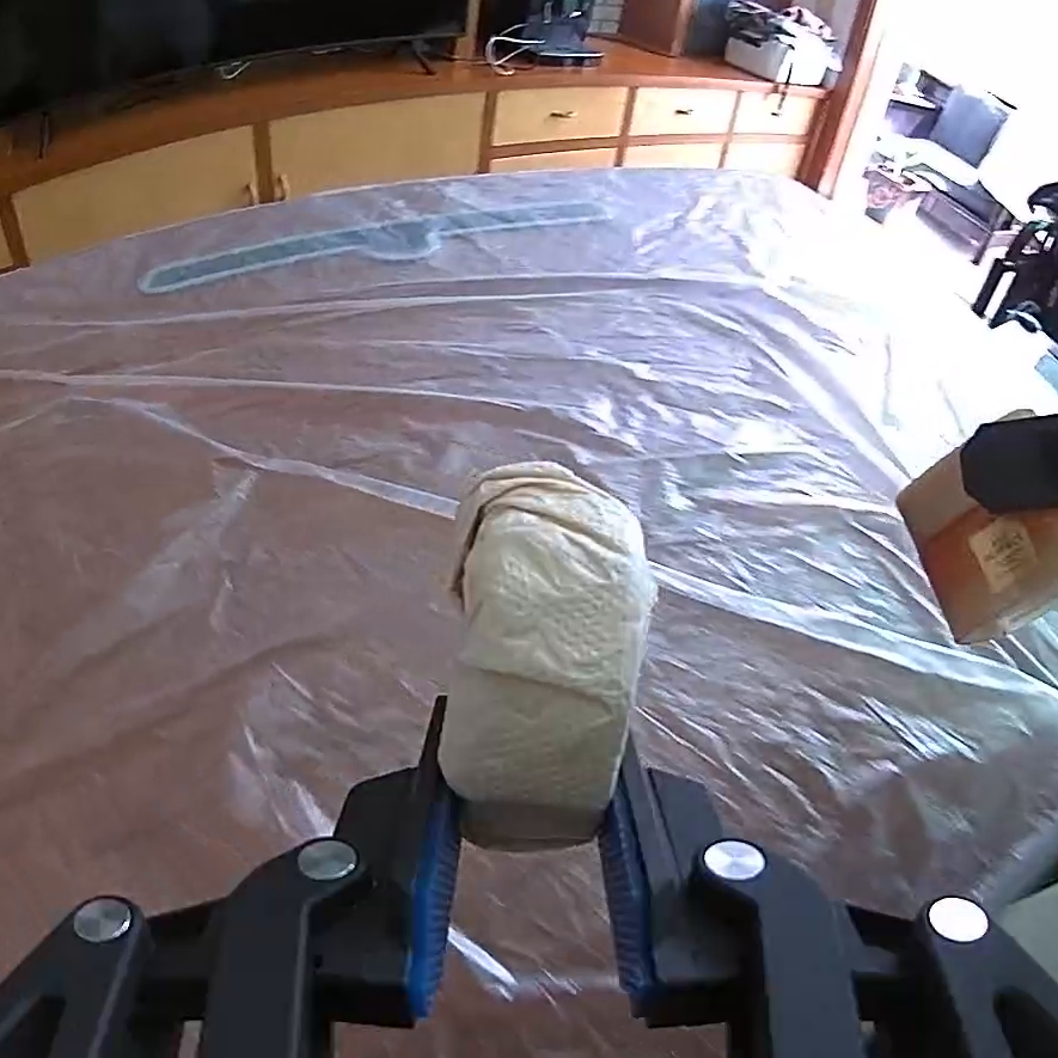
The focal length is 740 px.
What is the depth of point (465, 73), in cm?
152.0
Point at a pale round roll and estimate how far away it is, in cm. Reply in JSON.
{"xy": [549, 575], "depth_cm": 9.3}
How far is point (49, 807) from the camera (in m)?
0.158
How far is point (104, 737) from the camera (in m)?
0.174
